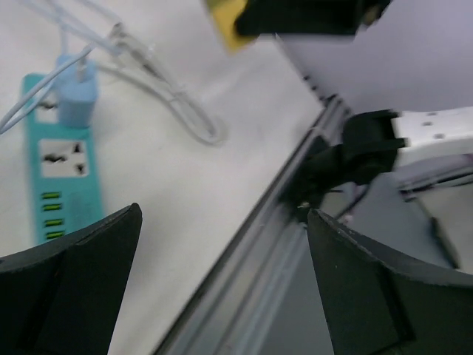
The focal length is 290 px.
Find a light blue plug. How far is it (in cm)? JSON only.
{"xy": [77, 95], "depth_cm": 21.9}
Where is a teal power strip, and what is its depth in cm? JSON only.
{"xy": [66, 201], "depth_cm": 22.7}
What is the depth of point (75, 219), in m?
0.226
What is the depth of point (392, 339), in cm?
7.1
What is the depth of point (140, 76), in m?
0.353
